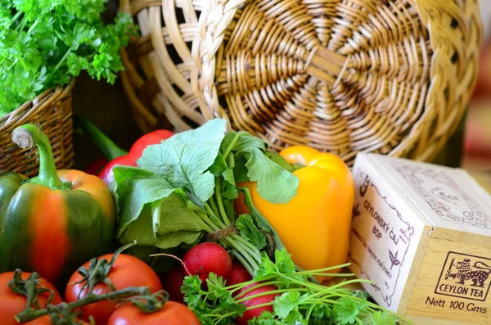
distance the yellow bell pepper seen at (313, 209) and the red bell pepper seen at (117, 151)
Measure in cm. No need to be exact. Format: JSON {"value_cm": 17}
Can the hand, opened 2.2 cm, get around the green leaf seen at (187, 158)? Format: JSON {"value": false}
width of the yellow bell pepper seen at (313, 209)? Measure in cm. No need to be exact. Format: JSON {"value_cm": 8}
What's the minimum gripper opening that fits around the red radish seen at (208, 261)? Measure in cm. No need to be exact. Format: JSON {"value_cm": 3}
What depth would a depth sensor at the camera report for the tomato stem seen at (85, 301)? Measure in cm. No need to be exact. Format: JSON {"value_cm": 42}
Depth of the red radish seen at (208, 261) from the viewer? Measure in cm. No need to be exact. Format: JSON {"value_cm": 49}
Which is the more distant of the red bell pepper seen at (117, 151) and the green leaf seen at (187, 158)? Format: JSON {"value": "red bell pepper"}
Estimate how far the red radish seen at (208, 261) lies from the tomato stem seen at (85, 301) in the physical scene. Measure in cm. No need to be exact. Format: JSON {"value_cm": 9}
